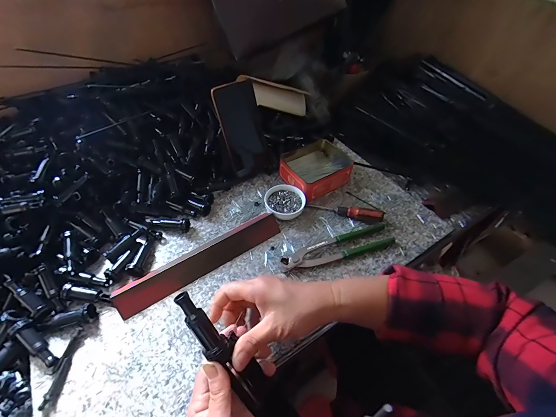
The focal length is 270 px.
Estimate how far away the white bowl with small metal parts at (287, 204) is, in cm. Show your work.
Edges: (264, 202), (306, 202)
Actual size across the view ~ 7.7 cm
Size in pixels = 306 - 264 = 42 px
Depth = focal length * actual size / size in pixels = 270 * 7.7 / 42 = 49.5 cm
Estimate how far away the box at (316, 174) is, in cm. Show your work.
Edges: (285, 182), (347, 155)
Actual size across the view ~ 13.7 cm
Size in pixels = sqrt((347 - 285)**2 + (182 - 155)**2) = 68 px
Depth = focal length * actual size / size in pixels = 270 * 13.7 / 68 = 54.4 cm
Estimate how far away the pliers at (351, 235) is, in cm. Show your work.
Edges: (282, 270), (394, 238)
Actual size across the view ~ 19.0 cm
Size in pixels = sqrt((394 - 282)**2 + (270 - 238)**2) = 116 px
Depth = focal length * actual size / size in pixels = 270 * 19.0 / 116 = 44.2 cm
